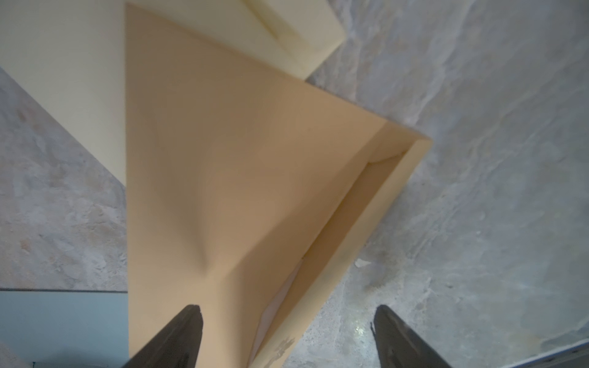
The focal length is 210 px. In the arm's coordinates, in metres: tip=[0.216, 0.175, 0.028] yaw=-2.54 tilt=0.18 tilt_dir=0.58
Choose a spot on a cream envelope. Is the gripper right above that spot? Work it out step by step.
Cream envelope: at (63, 79)
Spot straight below the gripper: (292, 283)
Error right in the image ≈ -0.096 m
Error up in the image ≈ 0.090 m
Image right, in the arm's axes = (cos(yaw), sin(yaw)) = (cos(-2.54), sin(-2.54)) = (-0.824, -0.566)
Image up, in the arm's axes = (-sin(yaw), cos(yaw)) = (0.566, -0.824)
Move = error right × image right + error up × image up = -0.096 × (-0.824, -0.566) + 0.090 × (0.566, -0.824) = (0.130, -0.020) m
Goal = tip + move = (0.216, 0.175) + (0.130, -0.020) = (0.346, 0.155) m
Length of the move = √(0.130² + (-0.020)²) = 0.132 m
Lined up (within 0.02 m)? 0.132 ≥ 0.02, so no
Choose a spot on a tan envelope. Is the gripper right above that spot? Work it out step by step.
Tan envelope: at (223, 165)
Spot straight below the gripper: (292, 283)
Error right in the image ≈ -0.031 m
Error up in the image ≈ 0.059 m
Image right, in the arm's axes = (cos(yaw), sin(yaw)) = (cos(-2.54), sin(-2.54)) = (-0.824, -0.566)
Image up, in the arm's axes = (-sin(yaw), cos(yaw)) = (0.566, -0.824)
Move = error right × image right + error up × image up = -0.031 × (-0.824, -0.566) + 0.059 × (0.566, -0.824) = (0.059, -0.031) m
Goal = tip + move = (0.216, 0.175) + (0.059, -0.031) = (0.275, 0.144) m
Length of the move = √(0.059² + (-0.031)²) = 0.067 m
Lined up (within 0.02 m)? 0.067 ≥ 0.02, so no
